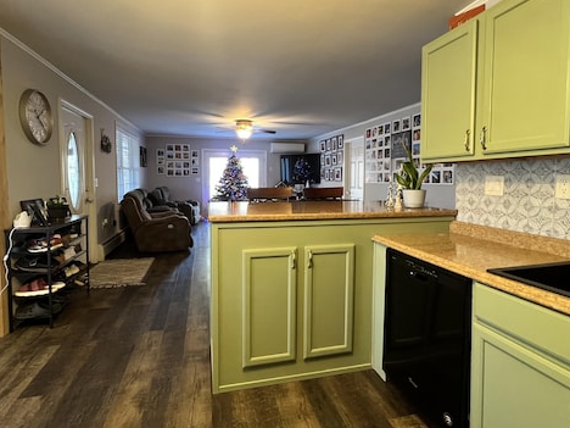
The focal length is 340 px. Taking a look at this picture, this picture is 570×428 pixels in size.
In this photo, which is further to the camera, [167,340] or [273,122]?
[273,122]

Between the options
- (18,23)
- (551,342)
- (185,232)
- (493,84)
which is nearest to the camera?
(551,342)

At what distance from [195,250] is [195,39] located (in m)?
3.62

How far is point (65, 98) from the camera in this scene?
358 centimetres

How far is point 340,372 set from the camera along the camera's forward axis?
2182 mm

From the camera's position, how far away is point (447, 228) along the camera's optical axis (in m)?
2.24

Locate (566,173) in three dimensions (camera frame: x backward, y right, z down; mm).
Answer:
(-1536, 1290, -187)

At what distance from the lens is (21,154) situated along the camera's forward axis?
9.09 feet

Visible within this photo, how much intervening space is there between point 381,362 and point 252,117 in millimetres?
4772

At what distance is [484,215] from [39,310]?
3.33 m

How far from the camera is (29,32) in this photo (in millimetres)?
2490

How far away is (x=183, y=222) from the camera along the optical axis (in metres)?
5.31

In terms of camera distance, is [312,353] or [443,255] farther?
[312,353]

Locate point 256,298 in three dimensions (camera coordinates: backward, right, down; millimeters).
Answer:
(-1984, -166, 482)

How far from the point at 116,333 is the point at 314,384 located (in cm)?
160

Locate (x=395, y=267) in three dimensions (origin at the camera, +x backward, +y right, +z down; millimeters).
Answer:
(-1899, 615, 294)

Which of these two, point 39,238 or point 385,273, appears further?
point 39,238

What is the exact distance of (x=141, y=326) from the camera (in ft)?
9.20

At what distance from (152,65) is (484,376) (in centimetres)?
344

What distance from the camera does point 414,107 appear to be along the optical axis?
5.02m

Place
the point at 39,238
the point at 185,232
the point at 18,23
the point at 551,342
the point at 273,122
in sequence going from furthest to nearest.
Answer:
the point at 273,122 > the point at 185,232 > the point at 39,238 > the point at 18,23 > the point at 551,342

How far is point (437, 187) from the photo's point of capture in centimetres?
474

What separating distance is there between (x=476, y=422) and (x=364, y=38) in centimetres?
253
